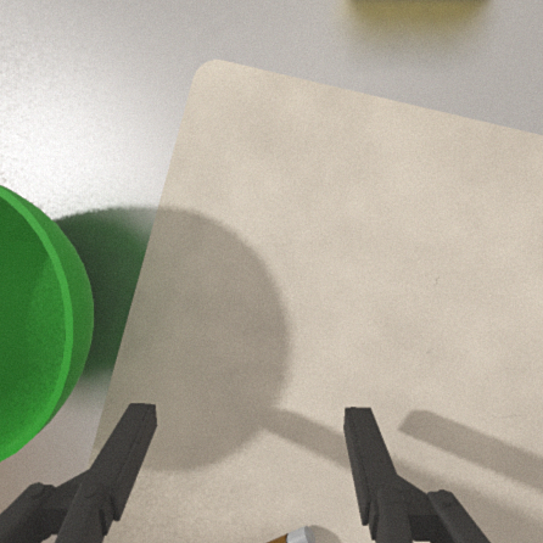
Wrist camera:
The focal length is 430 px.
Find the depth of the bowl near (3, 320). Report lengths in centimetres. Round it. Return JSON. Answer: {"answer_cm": 21}
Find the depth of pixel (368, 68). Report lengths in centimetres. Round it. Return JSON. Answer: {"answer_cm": 17}
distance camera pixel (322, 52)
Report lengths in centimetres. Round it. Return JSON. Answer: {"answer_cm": 17}
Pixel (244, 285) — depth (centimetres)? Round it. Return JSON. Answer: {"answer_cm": 18}
